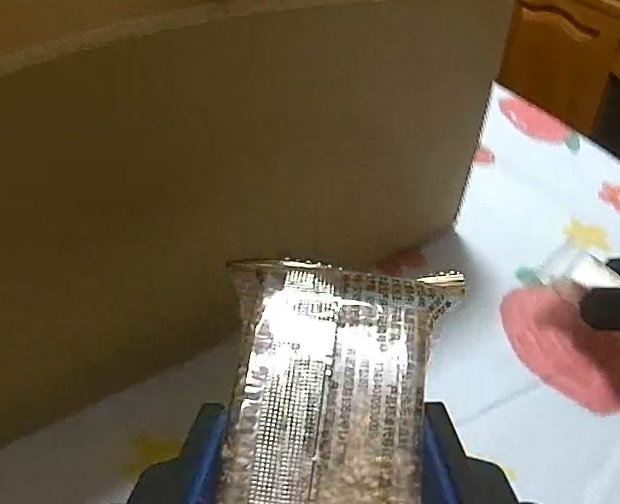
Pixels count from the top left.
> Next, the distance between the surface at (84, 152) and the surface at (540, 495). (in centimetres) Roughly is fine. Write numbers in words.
Eighteen centimetres
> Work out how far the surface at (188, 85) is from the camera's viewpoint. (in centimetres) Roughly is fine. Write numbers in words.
Twelve centimetres
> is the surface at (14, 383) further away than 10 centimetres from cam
Yes
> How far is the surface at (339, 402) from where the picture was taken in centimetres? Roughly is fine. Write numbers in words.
Twelve centimetres
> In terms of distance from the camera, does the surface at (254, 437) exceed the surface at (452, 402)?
No
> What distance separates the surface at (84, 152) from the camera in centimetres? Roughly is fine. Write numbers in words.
Twelve centimetres
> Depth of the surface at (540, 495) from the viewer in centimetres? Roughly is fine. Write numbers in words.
Sixteen centimetres
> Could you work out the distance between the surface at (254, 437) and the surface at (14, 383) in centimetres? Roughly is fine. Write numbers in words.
Nine centimetres
